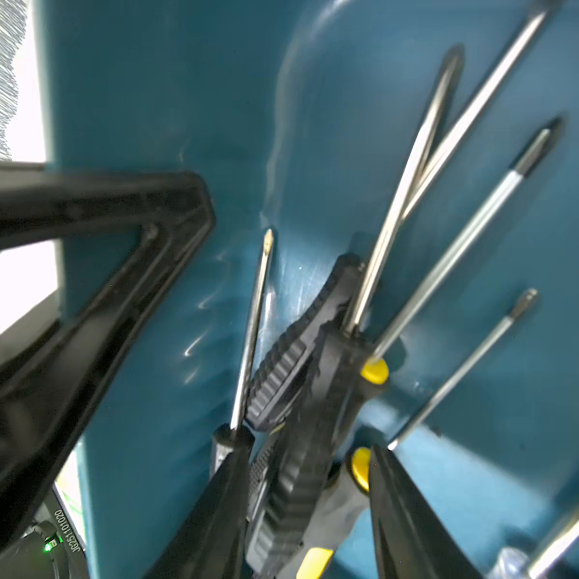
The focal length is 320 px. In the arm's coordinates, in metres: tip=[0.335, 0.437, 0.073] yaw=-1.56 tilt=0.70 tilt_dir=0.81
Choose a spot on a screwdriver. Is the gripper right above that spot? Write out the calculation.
Screwdriver: at (307, 466)
Going straight down, the gripper lands at: (306, 470)
Offset right in the image: about 0.000 m
Offset up in the image: about 0.001 m
Image right, in the arm's axes = (cos(yaw), sin(yaw)) = (cos(-1.56), sin(-1.56)) = (0.011, -1.000)
Image up, in the arm's axes = (-sin(yaw), cos(yaw)) = (1.000, 0.011)
Move = offset right * image right + offset up * image up = 0.000 * (0.011, -1.000) + 0.001 * (1.000, 0.011) = (0.001, 0.000) m
Goal = tip + move = (0.335, 0.437) + (0.001, 0.000) = (0.336, 0.437) m
Length of the move = sqrt(0.001^2 + 0.000^2) = 0.001 m
Lined up (within 0.02 m)? 0.001 < 0.02, so yes
